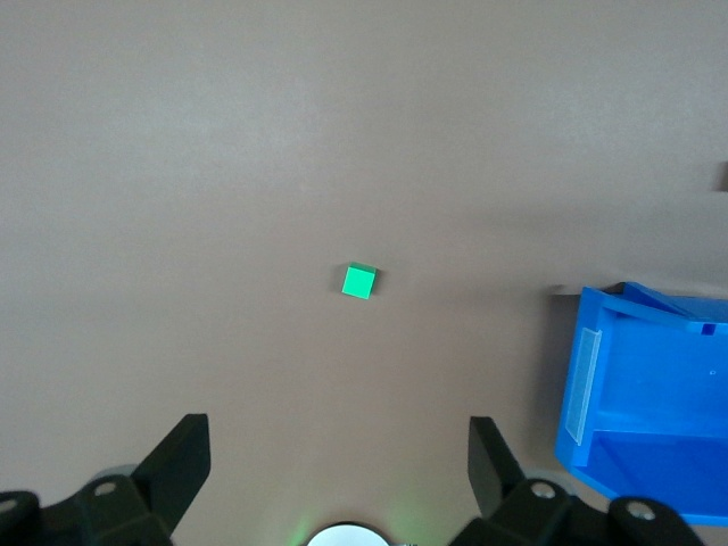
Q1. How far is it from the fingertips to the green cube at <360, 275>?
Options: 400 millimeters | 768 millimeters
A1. 400 millimeters

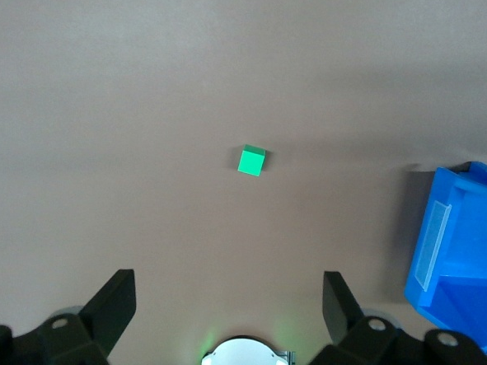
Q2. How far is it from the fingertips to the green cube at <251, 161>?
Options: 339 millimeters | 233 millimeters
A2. 339 millimeters

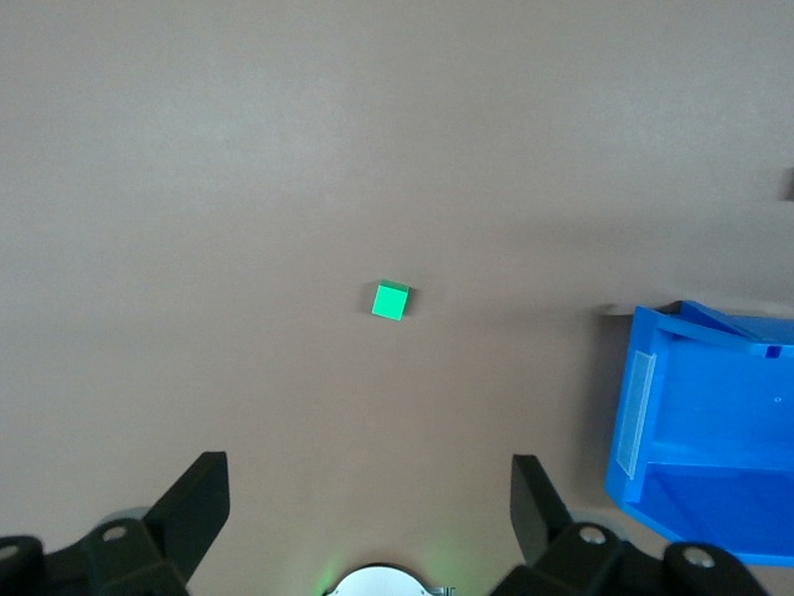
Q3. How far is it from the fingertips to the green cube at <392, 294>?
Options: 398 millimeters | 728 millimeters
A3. 398 millimeters

